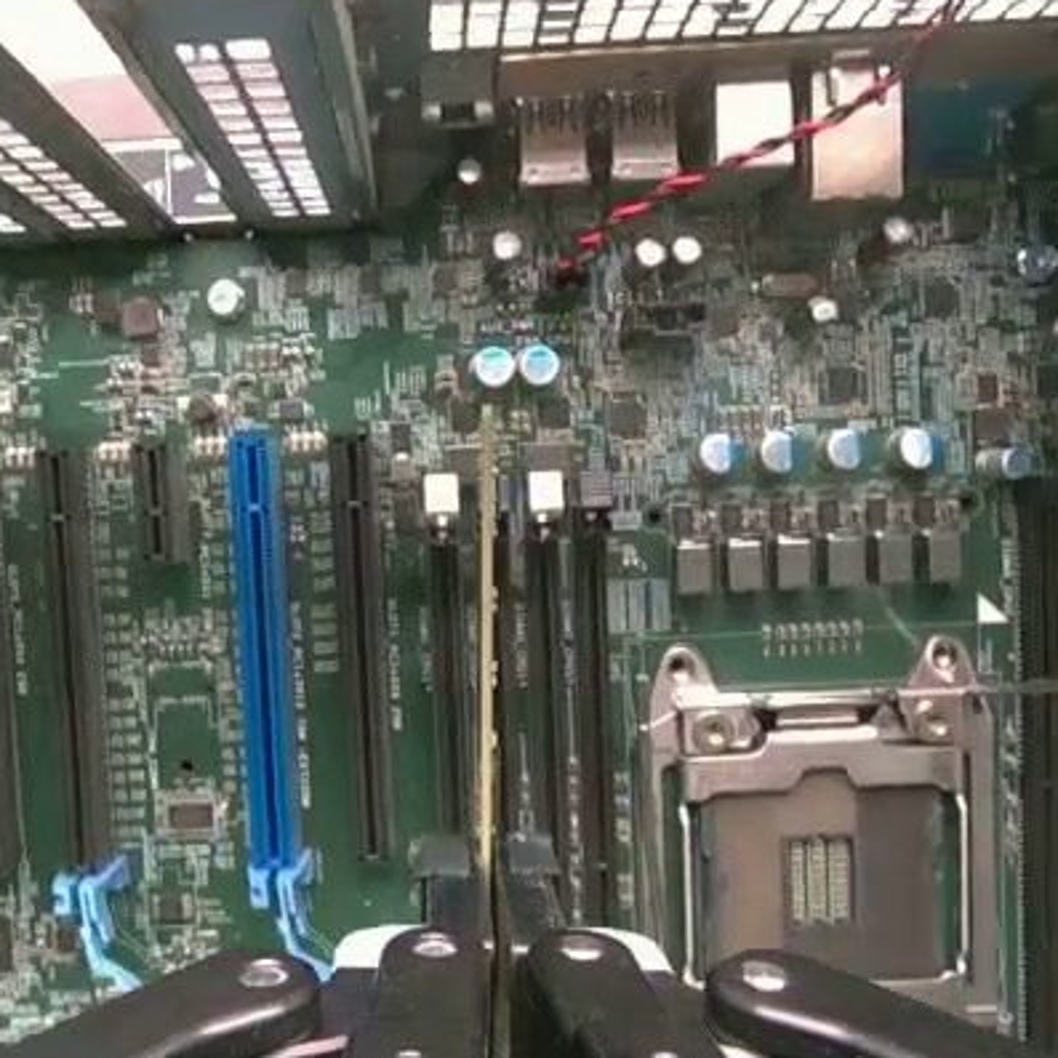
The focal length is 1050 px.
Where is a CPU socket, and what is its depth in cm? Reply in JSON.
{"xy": [822, 840], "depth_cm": 22.0}
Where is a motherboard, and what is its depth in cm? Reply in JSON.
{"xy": [185, 339], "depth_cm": 22.1}
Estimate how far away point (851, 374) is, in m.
0.22
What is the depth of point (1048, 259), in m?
0.21
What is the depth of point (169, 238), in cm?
21.9
